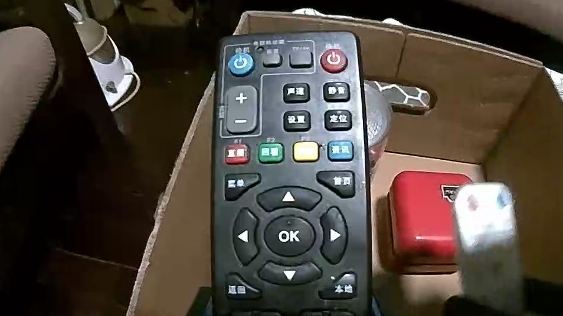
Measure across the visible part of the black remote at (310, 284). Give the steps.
Actual size ≈ 4.5 cm
Edges: (213, 287), (369, 283)
Size in the image = √((369 - 213)² + (287 - 283)²) = 156 px
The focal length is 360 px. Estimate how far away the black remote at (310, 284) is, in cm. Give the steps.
Distance from the camera = focal length × actual size / size in the image = 360 × 4.5 / 156 = 10.4 cm
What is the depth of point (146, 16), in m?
1.139
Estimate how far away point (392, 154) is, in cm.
37.8
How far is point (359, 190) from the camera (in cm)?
10.4
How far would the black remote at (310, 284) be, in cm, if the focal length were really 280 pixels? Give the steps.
Distance from the camera = focal length × actual size / size in the image = 280 × 4.5 / 156 = 8.1 cm
